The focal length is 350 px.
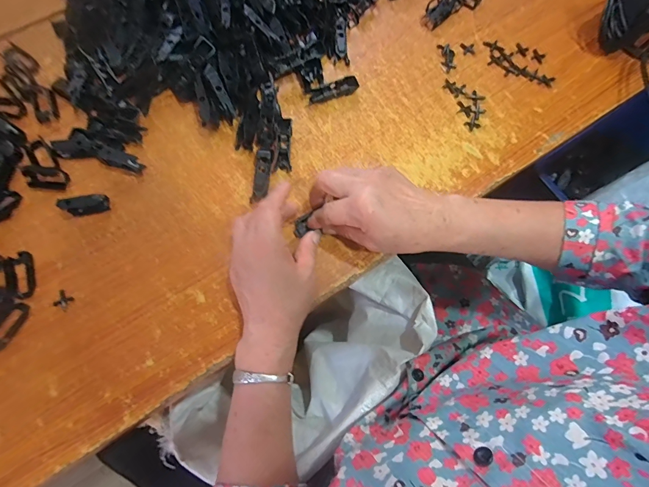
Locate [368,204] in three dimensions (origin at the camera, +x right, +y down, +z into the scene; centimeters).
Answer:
(3.9, -3.5, 31.2)

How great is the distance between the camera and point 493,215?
32.4 centimetres

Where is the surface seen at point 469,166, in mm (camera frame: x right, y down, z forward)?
(172, -91, 413)

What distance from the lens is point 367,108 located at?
435 mm

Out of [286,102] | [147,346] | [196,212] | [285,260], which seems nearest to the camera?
[285,260]

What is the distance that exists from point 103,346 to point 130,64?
331 millimetres

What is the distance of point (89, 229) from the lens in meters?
0.386

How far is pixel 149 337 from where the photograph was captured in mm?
355

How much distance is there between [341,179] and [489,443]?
0.238 meters

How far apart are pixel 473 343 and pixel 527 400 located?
145 millimetres

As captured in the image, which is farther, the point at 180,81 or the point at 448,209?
the point at 180,81

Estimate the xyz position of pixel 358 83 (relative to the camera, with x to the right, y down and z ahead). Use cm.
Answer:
(4.2, -19.8, 43.4)

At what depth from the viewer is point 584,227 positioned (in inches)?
12.02

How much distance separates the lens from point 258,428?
0.276 metres

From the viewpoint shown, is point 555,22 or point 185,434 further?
point 555,22

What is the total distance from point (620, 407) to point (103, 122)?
53.9cm

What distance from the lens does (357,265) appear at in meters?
0.378

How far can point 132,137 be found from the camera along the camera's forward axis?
1.350 feet

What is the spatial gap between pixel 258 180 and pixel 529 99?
35.3cm

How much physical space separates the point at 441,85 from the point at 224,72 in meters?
0.268

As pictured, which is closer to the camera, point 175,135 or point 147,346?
point 147,346

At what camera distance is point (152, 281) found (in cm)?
37.0

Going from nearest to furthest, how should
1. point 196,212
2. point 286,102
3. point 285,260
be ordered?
point 285,260, point 196,212, point 286,102
